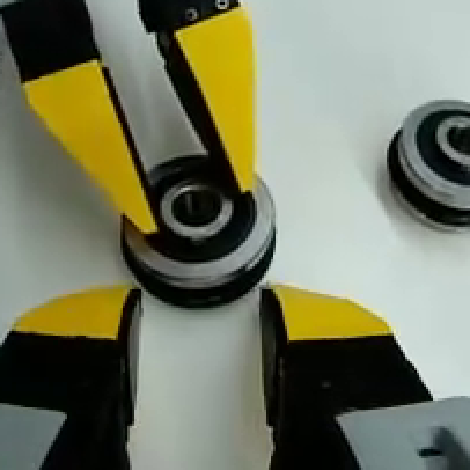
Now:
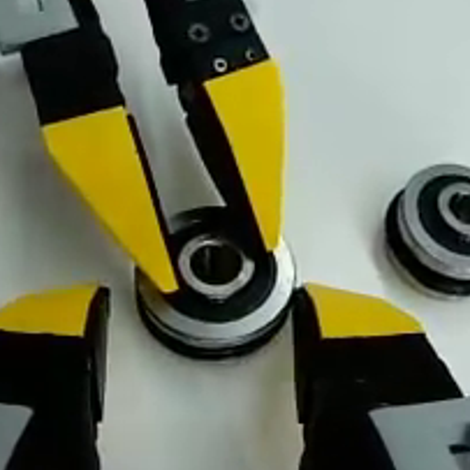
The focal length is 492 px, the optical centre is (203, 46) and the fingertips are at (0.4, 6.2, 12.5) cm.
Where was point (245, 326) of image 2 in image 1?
[227, 265]
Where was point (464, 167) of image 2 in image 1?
[461, 102]
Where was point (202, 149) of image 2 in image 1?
[183, 99]
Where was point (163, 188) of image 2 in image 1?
[143, 138]
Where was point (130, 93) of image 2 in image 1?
[109, 48]
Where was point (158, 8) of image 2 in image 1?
out of view
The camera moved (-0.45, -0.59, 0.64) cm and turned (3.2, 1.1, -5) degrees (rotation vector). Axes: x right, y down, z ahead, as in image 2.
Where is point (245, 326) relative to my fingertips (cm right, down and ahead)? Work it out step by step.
Same point in image 1: (227, 265)
Lens distortion: too large to triangulate
Depth ≈ 10.6 cm
Right of the camera ≈ 1.0 cm
Down from the camera ≈ 6.9 cm
From the fingertips = (right, down, depth) - fingertips = (1.0, 6.9, 10.6) - (0.4, 6.2, 12.5) = (0.6, 0.7, -1.9) cm
Is that point where the fingertips would close? yes
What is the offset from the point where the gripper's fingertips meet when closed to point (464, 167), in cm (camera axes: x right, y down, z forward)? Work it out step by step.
Same point in image 1: (461, 102)
Lens distortion: too large to triangulate
Depth ≈ 13.9 cm
Right of the camera ≈ 8.4 cm
Down from the camera ≈ 3.9 cm
From the fingertips = (right, down, depth) - fingertips = (8.4, 3.9, 13.9) - (0.4, 6.2, 12.5) = (8.0, -2.3, 1.4) cm
Is that point where the fingertips would close? no
